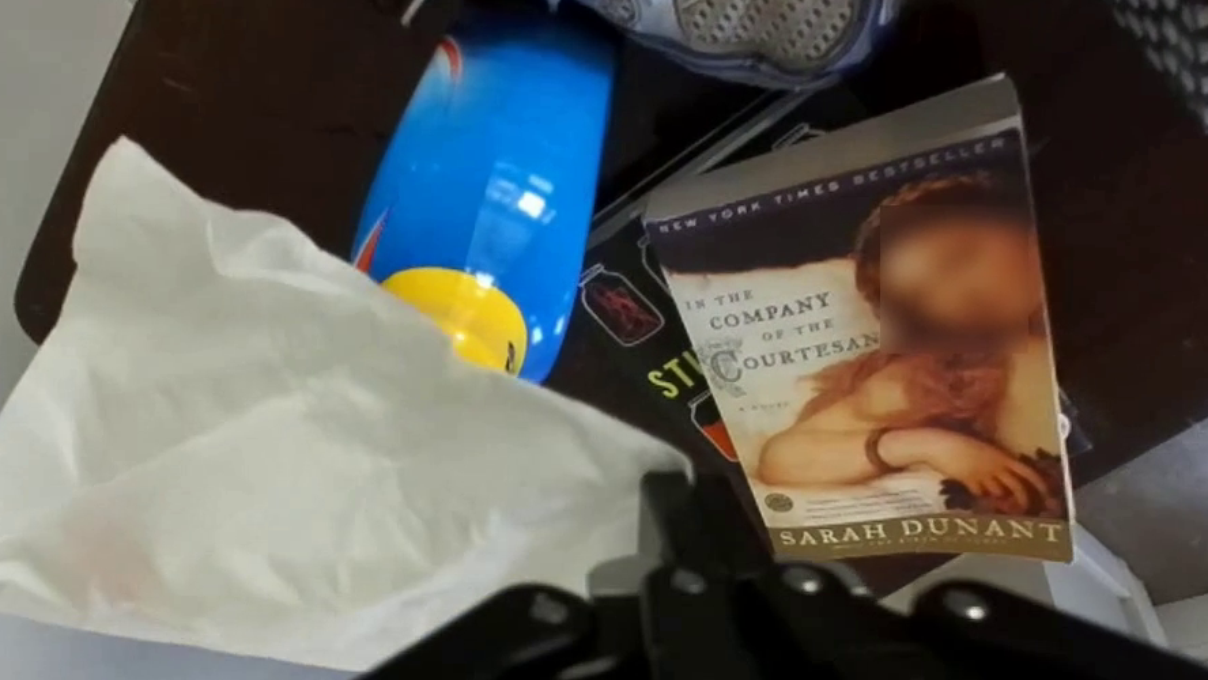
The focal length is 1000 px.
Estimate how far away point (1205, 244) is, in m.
0.41
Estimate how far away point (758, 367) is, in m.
0.41
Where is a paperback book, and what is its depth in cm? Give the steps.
Position in the image: (861, 344)
Edges: (724, 421), (1048, 311)
Apparent span = √((1048 − 724)² + (421 − 311)²) = 342 px
Real span ≈ 13.1 cm
Depth = focal length × real span / apparent span = 1000 × 13.1 / 342 = 38.3 cm
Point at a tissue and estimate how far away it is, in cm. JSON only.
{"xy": [290, 452], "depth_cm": 19.7}
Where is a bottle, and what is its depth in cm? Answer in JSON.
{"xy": [509, 167], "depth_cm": 30.7}
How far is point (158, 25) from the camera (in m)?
0.42
